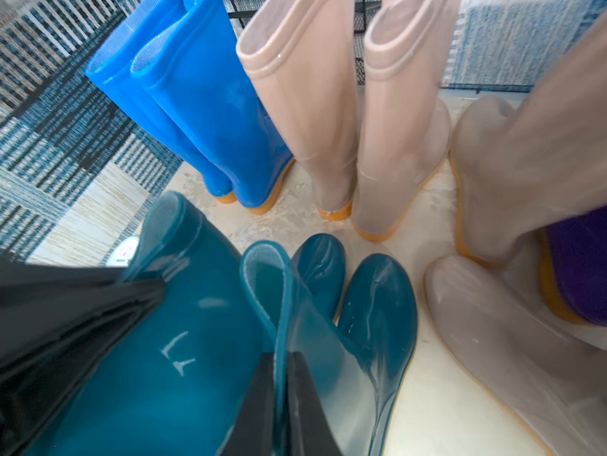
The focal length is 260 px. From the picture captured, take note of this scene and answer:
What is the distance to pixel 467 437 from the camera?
10.79 inches

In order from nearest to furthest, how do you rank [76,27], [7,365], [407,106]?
[7,365] → [407,106] → [76,27]

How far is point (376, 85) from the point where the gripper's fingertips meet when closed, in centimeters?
15.3

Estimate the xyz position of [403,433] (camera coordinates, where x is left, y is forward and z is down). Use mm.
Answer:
(-104, 286, 204)

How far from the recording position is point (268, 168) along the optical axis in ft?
1.352

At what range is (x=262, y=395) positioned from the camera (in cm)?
7.3

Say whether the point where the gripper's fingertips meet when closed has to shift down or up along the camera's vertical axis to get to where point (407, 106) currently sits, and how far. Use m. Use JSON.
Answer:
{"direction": "up", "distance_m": 0.131}

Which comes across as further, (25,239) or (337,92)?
(25,239)

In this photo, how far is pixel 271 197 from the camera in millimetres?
444

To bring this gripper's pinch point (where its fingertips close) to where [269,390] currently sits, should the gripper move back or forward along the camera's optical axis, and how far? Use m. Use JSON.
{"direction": "back", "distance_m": 0.020}

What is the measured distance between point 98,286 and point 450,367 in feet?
1.120

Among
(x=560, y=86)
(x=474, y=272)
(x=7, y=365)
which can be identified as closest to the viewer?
(x=7, y=365)

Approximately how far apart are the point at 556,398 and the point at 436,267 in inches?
5.31

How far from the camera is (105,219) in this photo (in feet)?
1.641

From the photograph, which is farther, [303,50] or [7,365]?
[303,50]

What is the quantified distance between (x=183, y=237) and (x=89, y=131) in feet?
1.573

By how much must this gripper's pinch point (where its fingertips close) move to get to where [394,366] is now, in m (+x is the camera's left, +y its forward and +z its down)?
(-0.106, 0.195, 0.090)

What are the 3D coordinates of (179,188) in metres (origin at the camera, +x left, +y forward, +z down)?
(0.273, 0.537, -0.081)

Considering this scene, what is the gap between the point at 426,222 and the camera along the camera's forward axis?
0.381 metres

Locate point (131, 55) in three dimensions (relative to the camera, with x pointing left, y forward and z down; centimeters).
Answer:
(18.7, 25.9, -17.4)

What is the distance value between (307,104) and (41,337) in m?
0.230

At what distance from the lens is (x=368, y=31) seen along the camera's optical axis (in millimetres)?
151

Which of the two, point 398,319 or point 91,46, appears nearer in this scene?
point 398,319

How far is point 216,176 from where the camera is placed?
41.0 cm

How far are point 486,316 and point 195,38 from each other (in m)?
0.384

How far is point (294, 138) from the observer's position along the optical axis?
0.251 m

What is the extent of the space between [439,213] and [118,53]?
1.426 feet
